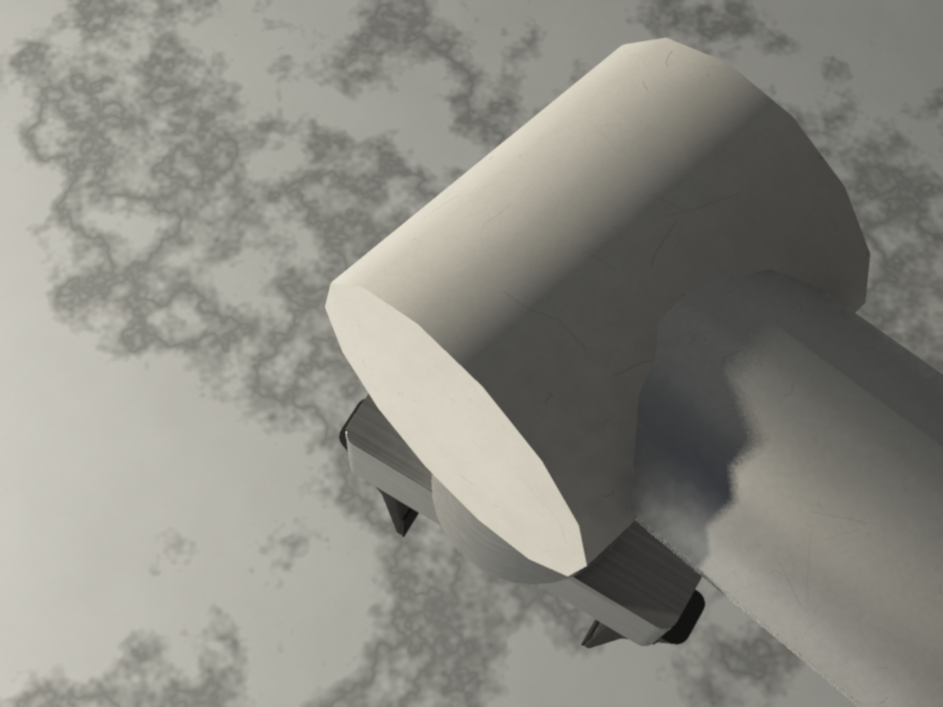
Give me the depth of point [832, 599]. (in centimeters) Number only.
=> 21.1
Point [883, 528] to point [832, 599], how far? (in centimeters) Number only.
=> 1.2
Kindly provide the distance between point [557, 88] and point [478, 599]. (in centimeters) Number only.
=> 28.0
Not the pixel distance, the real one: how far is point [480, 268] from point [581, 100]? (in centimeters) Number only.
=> 3.8
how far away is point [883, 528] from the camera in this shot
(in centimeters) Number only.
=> 20.7
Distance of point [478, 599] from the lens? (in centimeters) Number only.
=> 71.9
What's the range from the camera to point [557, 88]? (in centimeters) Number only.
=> 83.4
